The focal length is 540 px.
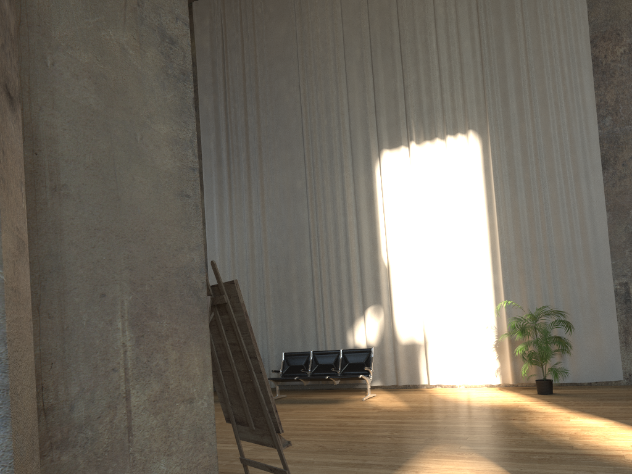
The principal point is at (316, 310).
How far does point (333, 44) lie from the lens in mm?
10541

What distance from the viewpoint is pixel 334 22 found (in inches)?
413

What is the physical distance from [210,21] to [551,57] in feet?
23.7

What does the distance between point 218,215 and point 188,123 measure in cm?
905

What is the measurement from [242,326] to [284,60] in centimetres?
939

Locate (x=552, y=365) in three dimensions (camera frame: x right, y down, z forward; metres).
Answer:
(3.81, 0.88, 8.75)

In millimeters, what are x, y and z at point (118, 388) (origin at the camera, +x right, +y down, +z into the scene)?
(-842, 333, 2309)

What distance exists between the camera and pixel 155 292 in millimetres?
2553

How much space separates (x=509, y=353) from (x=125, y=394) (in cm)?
779

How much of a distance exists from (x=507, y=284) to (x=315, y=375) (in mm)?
3646

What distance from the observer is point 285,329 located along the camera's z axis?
11015 millimetres

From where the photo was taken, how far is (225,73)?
38.5 ft

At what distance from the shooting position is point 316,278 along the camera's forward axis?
10.7 meters

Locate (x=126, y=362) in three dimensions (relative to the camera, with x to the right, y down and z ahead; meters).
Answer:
(-0.83, 0.23, 2.36)

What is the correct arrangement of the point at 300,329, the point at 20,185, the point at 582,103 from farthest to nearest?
the point at 300,329 > the point at 582,103 > the point at 20,185

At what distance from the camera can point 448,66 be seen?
9.53m

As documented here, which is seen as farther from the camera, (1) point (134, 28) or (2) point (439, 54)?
(2) point (439, 54)

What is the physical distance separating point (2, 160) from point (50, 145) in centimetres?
107

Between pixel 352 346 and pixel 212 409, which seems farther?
pixel 352 346

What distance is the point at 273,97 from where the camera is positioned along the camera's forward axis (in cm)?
1115

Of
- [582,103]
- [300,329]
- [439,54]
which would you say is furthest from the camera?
[300,329]

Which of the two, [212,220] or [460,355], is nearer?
[460,355]

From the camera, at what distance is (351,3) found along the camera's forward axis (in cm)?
1036
